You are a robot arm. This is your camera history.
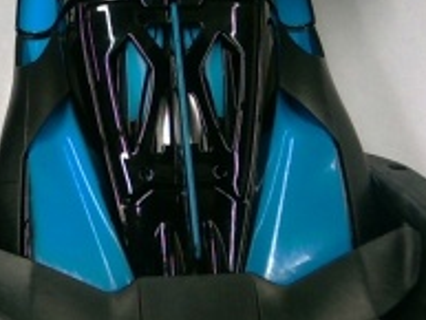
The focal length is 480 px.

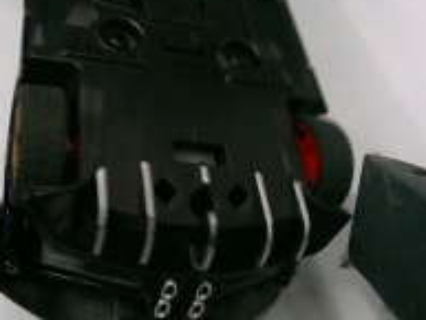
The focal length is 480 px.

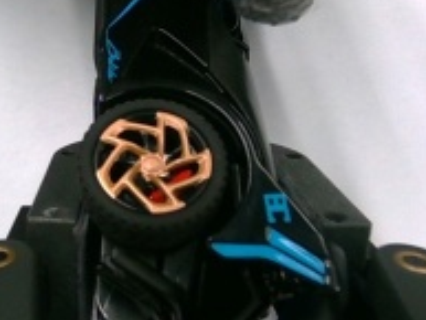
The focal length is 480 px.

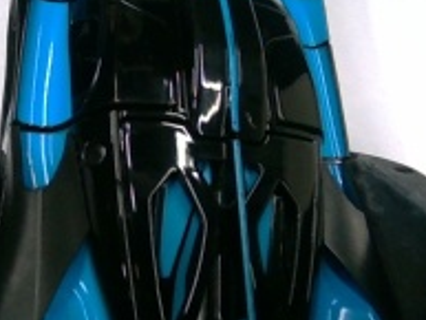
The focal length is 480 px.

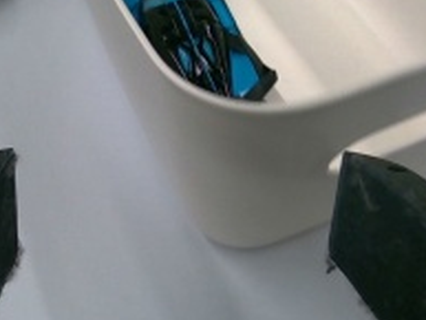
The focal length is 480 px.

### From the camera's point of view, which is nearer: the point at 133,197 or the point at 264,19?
The point at 133,197

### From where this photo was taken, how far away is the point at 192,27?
Approx. 0.287 metres

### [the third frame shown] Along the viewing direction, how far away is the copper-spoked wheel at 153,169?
Approx. 0.076 metres

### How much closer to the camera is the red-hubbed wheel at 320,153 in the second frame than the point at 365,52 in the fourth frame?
0.050 metres

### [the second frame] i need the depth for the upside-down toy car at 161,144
Approx. 0.077 metres

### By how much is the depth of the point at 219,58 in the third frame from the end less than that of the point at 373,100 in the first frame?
0.034 metres

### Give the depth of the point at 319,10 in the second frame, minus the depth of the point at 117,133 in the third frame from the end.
0.078 metres

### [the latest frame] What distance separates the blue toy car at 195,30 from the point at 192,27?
Approx. 0.002 metres

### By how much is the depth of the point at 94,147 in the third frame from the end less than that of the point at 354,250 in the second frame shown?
0.020 metres

